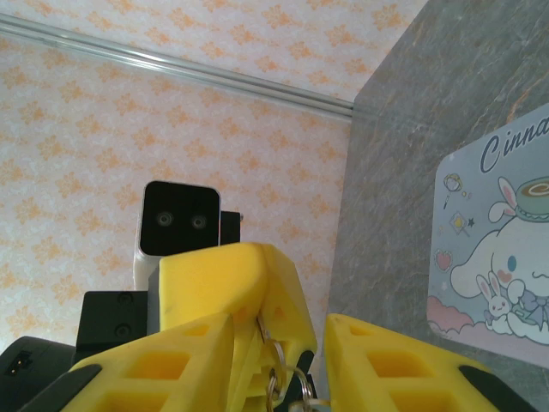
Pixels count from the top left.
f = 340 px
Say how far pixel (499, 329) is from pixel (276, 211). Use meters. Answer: 0.621
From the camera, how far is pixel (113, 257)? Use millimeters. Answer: 704
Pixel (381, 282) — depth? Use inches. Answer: 18.6
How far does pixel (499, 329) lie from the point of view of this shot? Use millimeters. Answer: 173
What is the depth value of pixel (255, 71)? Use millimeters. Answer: 796
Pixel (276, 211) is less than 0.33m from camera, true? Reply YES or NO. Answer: NO
